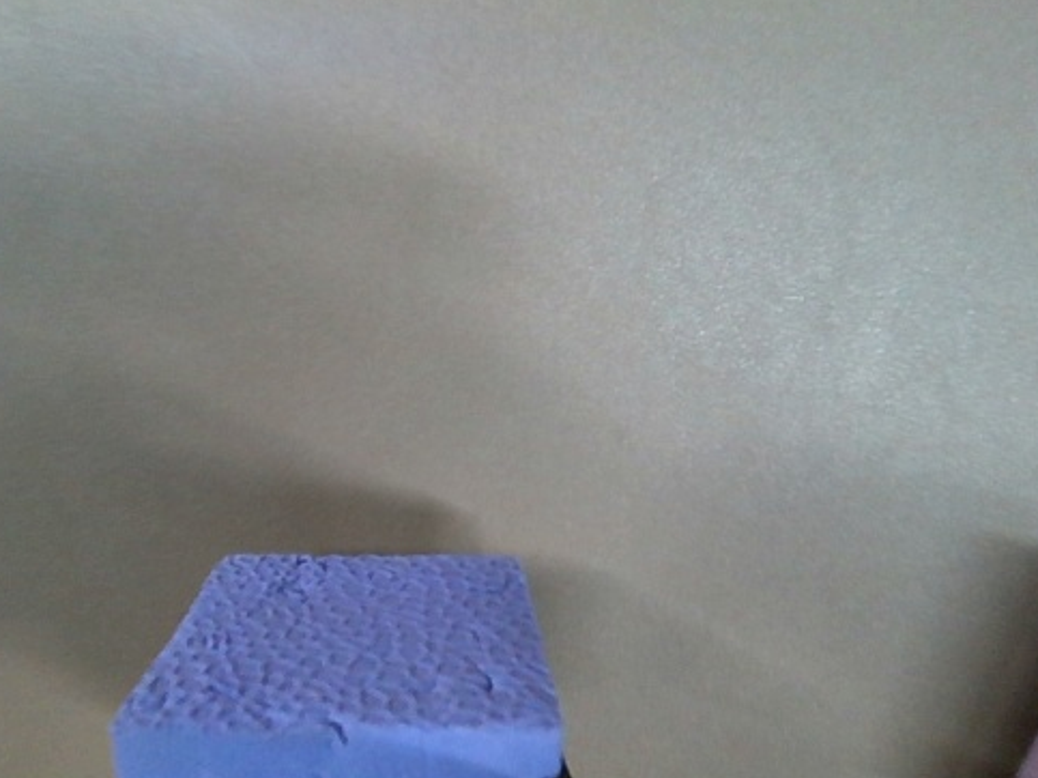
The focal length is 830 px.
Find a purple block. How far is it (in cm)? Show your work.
Location: (338, 740)
Edges: (114, 752), (561, 752)
Apparent size = 561 - 114 = 447 px
Physical size ~ 5.6 cm
Distance from the camera = focal length * physical size / apparent size = 830 * 5.6 / 447 = 10.4 cm
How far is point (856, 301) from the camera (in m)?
0.173
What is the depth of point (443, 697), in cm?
10.9
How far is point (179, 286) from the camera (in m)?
0.180
